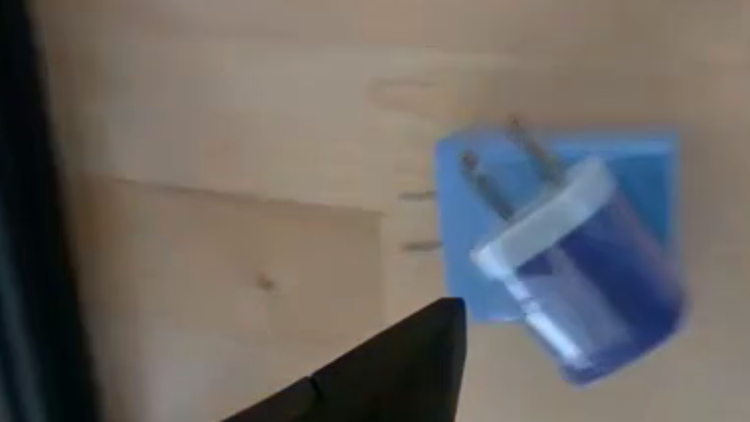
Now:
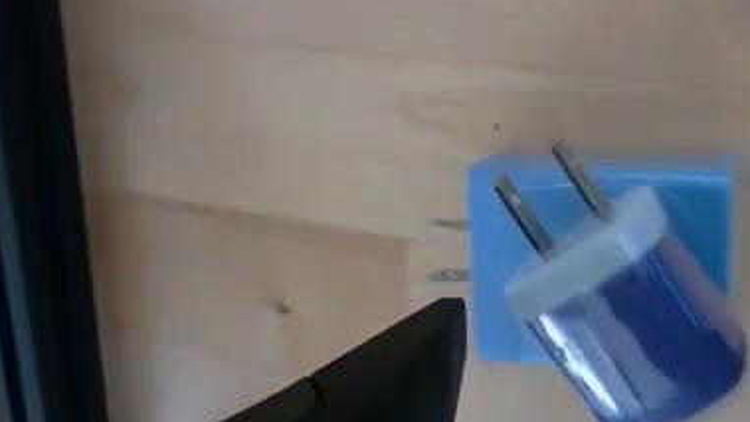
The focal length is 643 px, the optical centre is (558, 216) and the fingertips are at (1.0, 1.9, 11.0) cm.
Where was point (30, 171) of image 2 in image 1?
[12, 158]
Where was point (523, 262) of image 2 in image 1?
[488, 228]
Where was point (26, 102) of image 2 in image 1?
[4, 92]
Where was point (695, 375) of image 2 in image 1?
[641, 321]
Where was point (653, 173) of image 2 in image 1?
[601, 144]
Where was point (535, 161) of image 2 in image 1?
[495, 136]
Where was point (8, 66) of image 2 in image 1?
out of view
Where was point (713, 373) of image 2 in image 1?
[656, 318]
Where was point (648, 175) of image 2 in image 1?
[596, 146]
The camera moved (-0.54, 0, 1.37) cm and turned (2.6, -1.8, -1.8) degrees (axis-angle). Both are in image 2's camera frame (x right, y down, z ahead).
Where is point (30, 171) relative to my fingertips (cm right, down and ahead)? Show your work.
Match in image 1: (12, 158)
Lens distortion: small
Corrected for the turn = (12, 158) rotated by (-2.6, 1.8, 1.8) degrees = (49, 172)
Shift in x = 49 - 30 = 19 px
Pixels from centre = 49 - 558 = -509 px
Depth = (focal length × move right - pixels from centre × move ahead) / shift = (643 × (-0.54) - (-509) × 1.37) / 19 = (-347.22 - (-697.33)) / 19 = 350.11 / 19 = 18.4 cm
Right of the camera ≈ -15.3 cm
Down from the camera ≈ -1.3 cm
From the fingertips = (right, down, depth) - fingertips = (-15.3, -1.3, 18.4) - (1.0, 1.9, 11.0) = (-16.3, -3.2, 7.4) cm
Would the fingertips close on that exact spot? no
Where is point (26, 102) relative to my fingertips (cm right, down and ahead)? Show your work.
Match in image 1: (4, 92)
Lens distortion: small
Corrected for the turn = (4, 92) rotated by (-2.6, 1.8, 1.8) degrees = (46, 108)
Shift in x = 46 - 26 = 20 px
Pixels from centre = 46 - 558 = -512 px
Depth = (focal length × move right - pixels from centre × move ahead) / shift = (643 × (-0.54) - (-512) × 1.37) / 20 = (-347.22 - (-701.44)) / 20 = 354.22 / 20 = 17.7 cm
Right of the camera ≈ -14.9 cm
Down from the camera ≈ -3.2 cm
From the fingertips = (right, down, depth) - fingertips = (-14.9, -3.2, 17.7) - (1.0, 1.9, 11.0) = (-15.9, -5.1, 6.7) cm
Would the fingertips close on that exact spot? no
